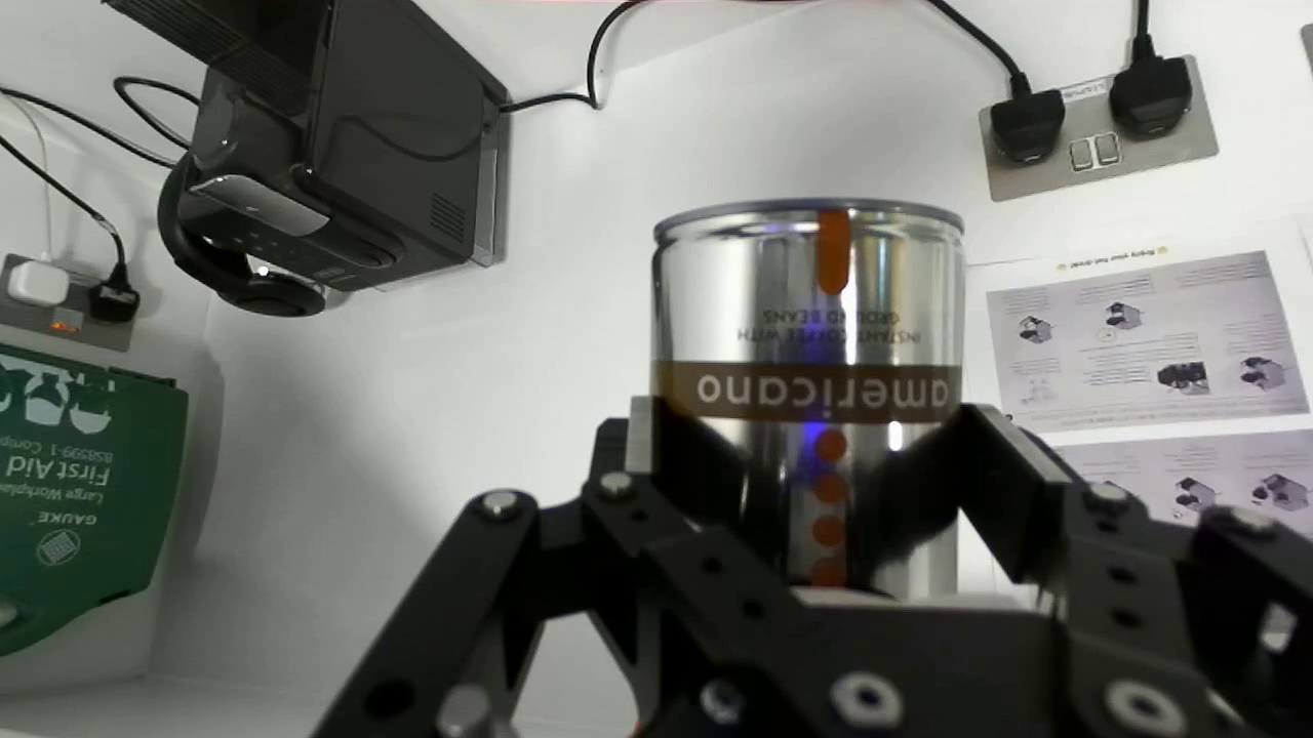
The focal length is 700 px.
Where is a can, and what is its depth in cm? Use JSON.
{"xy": [804, 285], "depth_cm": 13.9}
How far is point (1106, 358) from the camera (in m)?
0.501
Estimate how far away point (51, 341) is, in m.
0.873
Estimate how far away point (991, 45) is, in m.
0.587
